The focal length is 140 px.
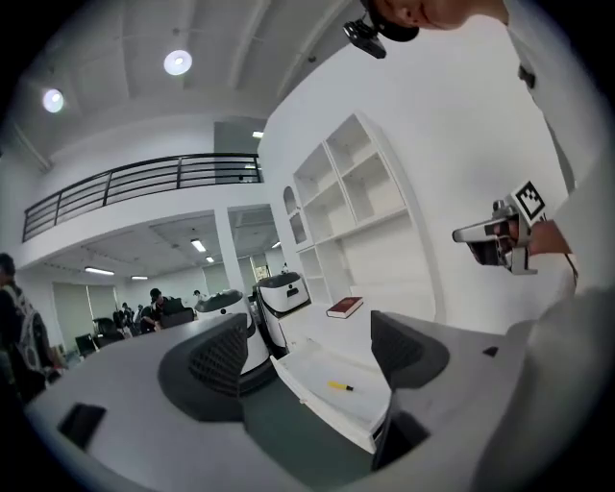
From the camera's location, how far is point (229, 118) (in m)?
2.674

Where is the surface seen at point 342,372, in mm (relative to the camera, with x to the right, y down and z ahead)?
(147, 578, 518)

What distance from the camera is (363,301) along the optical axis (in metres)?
0.975

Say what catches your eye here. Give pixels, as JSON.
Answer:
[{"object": "screwdriver", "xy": [338, 386]}]

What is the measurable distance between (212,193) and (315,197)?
6.502 ft

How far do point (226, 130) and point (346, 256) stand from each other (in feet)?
15.088

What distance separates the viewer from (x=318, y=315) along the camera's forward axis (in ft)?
3.248

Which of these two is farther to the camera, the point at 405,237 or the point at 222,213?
the point at 222,213

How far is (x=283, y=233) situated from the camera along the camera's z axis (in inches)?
90.81

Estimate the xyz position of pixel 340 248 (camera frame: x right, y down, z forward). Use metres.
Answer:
(0.276, 0.041, 1.284)

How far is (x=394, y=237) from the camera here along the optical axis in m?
0.878

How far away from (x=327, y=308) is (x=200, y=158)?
328.1cm

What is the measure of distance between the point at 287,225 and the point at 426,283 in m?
1.827

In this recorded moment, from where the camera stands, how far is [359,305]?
0.916m

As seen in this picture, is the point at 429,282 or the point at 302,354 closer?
the point at 429,282

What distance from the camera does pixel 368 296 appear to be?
1033 millimetres

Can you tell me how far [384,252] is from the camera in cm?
95.8

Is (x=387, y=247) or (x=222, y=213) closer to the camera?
(x=387, y=247)
